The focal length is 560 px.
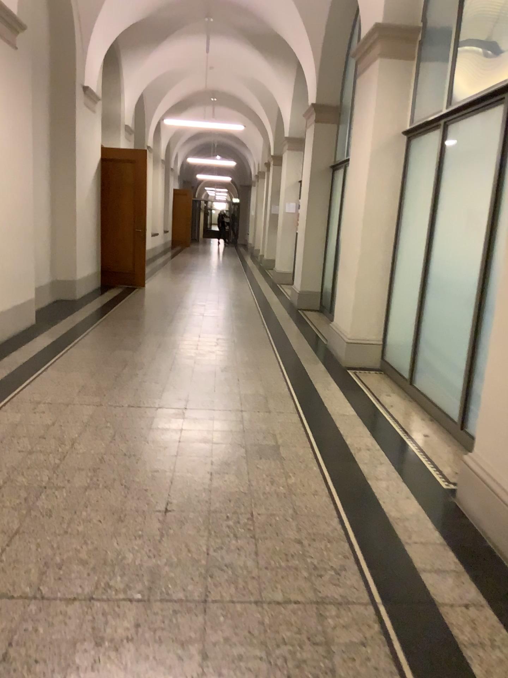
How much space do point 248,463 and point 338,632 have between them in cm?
135

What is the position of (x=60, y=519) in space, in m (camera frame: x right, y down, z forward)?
(-0.84, 0.82, 2.46)

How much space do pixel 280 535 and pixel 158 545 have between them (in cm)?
53

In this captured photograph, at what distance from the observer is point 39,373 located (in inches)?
177

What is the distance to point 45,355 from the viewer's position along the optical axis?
4.98 metres

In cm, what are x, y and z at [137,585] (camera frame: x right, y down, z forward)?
(-42, 93, 206)

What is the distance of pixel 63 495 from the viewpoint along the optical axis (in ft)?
8.75

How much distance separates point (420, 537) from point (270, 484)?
79 cm

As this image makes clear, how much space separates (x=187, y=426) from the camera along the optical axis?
365 centimetres

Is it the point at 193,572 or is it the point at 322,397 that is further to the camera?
the point at 322,397

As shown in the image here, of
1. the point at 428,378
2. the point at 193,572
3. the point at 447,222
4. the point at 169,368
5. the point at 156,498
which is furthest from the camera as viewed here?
the point at 169,368

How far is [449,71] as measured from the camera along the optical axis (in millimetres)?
4082

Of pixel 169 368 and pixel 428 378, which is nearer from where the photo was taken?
pixel 428 378

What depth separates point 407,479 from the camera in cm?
309

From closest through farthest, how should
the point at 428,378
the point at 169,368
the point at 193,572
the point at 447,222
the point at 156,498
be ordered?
the point at 193,572
the point at 156,498
the point at 447,222
the point at 428,378
the point at 169,368

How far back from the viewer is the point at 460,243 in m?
3.86

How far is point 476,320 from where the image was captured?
3.46 m

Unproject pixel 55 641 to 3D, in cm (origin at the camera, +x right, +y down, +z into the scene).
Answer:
(-62, 98, 177)

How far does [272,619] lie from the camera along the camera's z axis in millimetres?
1926

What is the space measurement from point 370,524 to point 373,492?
32 centimetres

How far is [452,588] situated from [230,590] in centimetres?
85

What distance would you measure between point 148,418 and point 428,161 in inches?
115
